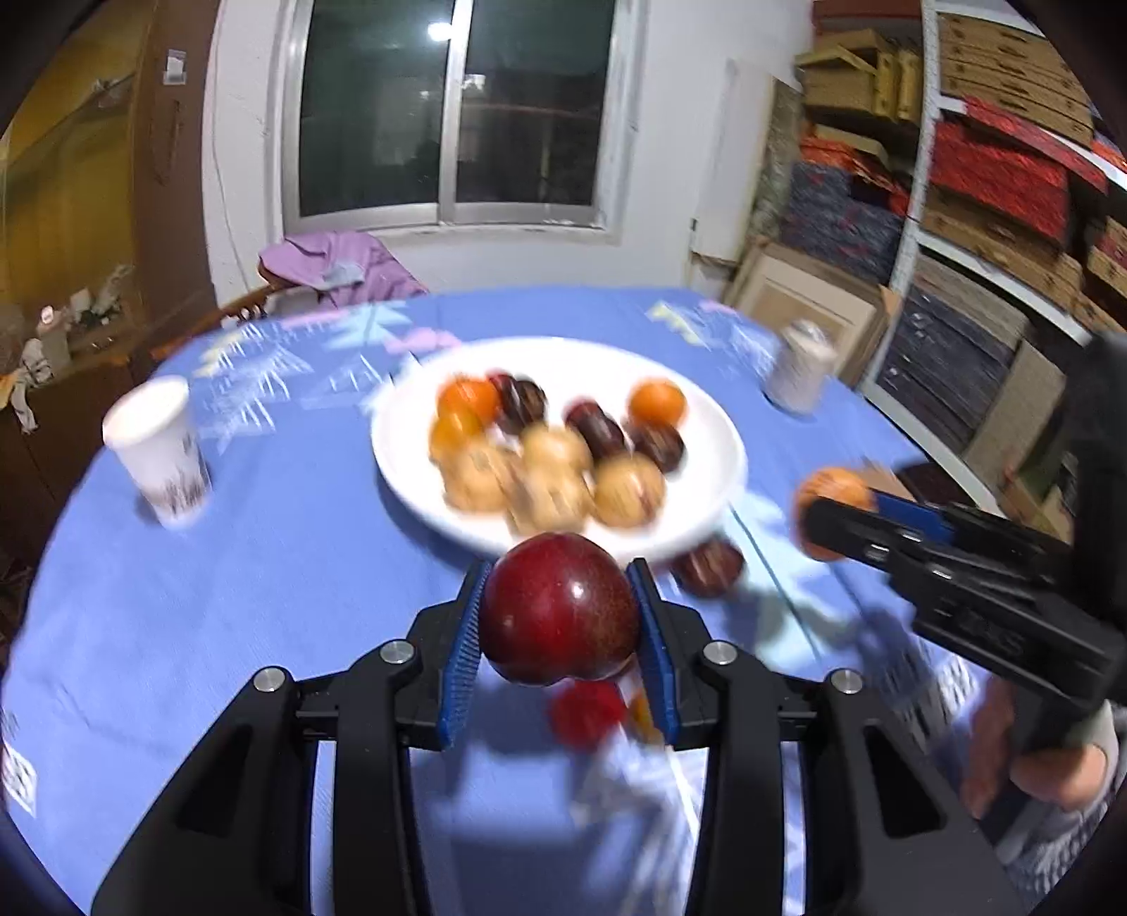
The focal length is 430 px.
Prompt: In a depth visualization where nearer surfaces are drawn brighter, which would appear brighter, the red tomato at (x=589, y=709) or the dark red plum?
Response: The dark red plum

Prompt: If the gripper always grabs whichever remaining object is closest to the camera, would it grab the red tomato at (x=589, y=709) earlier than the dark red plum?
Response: No

